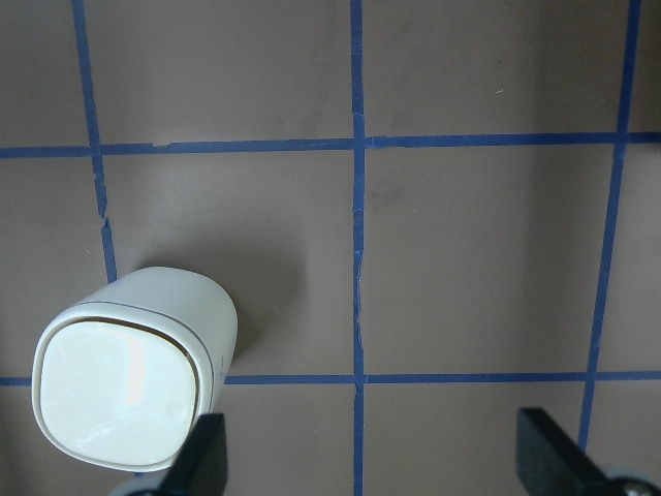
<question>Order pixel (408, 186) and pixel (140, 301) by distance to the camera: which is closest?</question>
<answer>Pixel (140, 301).</answer>
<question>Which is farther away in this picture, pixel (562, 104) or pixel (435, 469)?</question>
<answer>Pixel (435, 469).</answer>
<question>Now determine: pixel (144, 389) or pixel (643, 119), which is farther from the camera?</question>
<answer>Pixel (643, 119).</answer>
